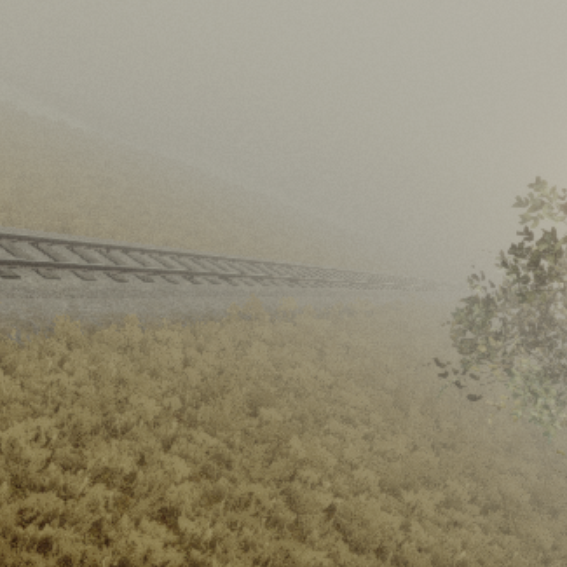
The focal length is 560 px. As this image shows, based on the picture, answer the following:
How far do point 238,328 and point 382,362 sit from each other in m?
5.78

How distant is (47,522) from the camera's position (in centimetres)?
648

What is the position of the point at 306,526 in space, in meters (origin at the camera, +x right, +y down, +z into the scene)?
(0.37, 3.97, 8.56)

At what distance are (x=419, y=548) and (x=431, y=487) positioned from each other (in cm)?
250

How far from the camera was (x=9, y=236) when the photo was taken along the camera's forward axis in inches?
537

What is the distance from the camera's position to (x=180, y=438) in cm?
926

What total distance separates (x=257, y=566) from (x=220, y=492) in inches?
77.3

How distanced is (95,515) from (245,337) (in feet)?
30.3

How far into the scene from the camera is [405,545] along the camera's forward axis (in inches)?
352

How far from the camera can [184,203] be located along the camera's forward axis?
33749 mm

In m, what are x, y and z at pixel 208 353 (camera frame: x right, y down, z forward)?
(-1.77, 1.71, 12.98)

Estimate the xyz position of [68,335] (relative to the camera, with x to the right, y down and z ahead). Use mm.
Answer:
(-4187, 1074, 10749)

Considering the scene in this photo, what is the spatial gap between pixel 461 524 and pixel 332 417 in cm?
375

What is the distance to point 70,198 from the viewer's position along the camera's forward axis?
22294 mm

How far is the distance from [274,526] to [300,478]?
157 cm

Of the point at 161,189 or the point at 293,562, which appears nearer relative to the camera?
the point at 293,562

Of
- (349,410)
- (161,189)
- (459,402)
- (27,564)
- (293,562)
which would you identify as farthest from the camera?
(161,189)

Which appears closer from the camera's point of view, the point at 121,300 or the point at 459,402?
the point at 121,300

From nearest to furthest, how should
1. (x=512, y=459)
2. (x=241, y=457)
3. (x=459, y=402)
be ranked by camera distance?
(x=241, y=457), (x=512, y=459), (x=459, y=402)

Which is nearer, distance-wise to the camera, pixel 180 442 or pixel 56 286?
pixel 180 442
